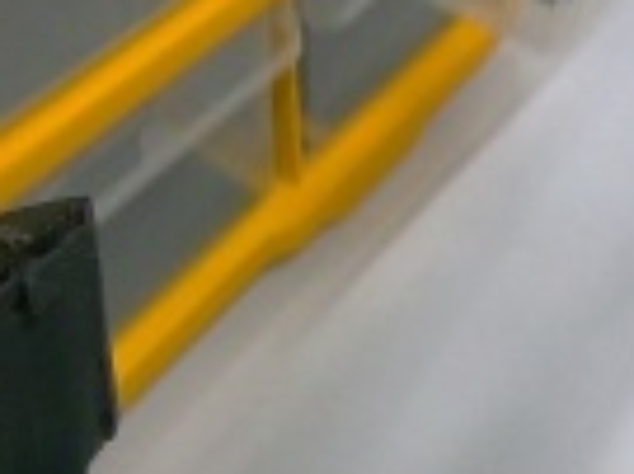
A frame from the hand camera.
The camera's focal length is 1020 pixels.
(1) Pixel (406, 30): how much farther than pixel (7, 401)? Roughly is fine.
Solution: 292 mm
(2) i need the depth for pixel (298, 265)
Roughly is fine.
Solution: 361 mm
(3) In three-dimensional space, how far apart are pixel (462, 68) and pixel (406, 30)? Roughly is fine.
Solution: 41 mm
(4) What's the depth of pixel (415, 326) in this frame? Roughly is fine.
Solution: 344 mm
(5) Tell me how far into the scene pixel (462, 68) sits, measured from the camera. Roughly is fine.
Solution: 400 mm
